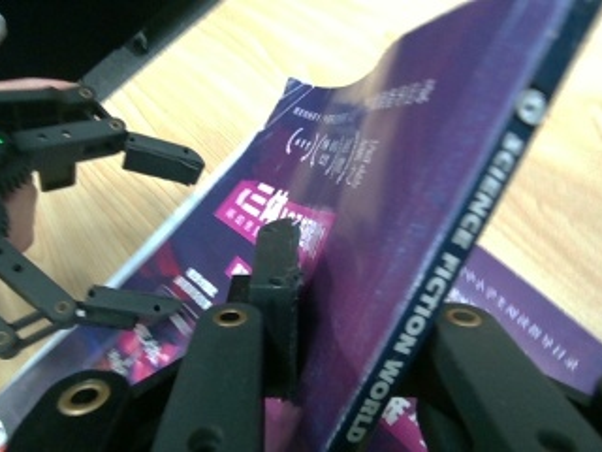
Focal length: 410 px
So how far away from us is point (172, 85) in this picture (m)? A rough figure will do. Point (172, 85) sits about 0.33m away.
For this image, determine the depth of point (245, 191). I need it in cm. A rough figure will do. 22cm or so.
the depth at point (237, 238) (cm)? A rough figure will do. 21cm from the camera.
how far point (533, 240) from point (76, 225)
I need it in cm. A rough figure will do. Around 29cm.
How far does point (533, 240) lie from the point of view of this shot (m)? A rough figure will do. I'd say 0.20m.
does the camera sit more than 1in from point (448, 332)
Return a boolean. True
